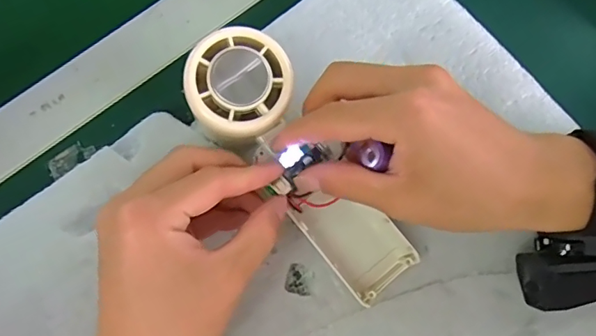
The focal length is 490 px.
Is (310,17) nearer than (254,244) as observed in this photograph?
No

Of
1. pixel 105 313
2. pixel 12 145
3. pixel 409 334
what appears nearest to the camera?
pixel 105 313

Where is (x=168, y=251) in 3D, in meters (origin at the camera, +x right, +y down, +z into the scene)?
(-0.056, 0.036, 0.211)

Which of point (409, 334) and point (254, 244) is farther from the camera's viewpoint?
point (409, 334)

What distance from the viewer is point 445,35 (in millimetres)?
315

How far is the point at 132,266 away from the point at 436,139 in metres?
0.14

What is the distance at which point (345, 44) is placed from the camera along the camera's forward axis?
314 millimetres

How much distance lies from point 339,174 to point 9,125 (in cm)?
21.4

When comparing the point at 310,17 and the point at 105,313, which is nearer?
the point at 105,313

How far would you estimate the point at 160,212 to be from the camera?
0.21 metres

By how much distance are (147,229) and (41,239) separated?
114mm

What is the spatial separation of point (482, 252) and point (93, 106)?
258 millimetres

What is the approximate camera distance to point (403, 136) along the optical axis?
215 millimetres

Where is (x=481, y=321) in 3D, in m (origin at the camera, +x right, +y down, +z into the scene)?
(0.104, 0.087, 0.276)

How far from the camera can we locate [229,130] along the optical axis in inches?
9.74

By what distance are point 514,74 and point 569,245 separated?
11.3cm

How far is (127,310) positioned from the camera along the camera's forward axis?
0.691ft

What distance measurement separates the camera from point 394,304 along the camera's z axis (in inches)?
10.91

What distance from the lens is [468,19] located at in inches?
12.46

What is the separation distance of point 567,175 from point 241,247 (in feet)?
0.52

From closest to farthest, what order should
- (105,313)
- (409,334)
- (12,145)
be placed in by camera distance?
(105,313) < (409,334) < (12,145)

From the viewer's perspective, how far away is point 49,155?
305 millimetres

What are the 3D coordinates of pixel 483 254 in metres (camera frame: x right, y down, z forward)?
(0.109, 0.051, 0.287)
